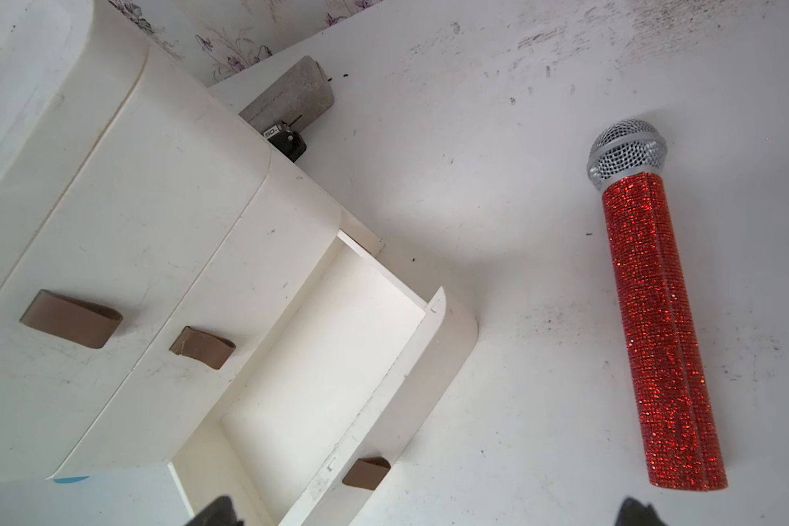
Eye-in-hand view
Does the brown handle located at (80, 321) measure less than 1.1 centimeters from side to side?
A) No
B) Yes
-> A)
